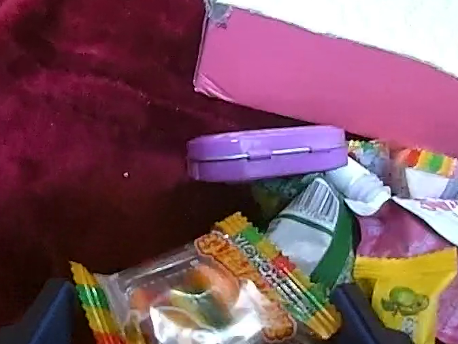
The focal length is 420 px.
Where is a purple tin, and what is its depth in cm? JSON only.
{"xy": [245, 156], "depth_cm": 13.5}
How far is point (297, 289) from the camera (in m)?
0.11
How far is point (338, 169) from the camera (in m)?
0.14
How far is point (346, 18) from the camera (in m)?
0.29
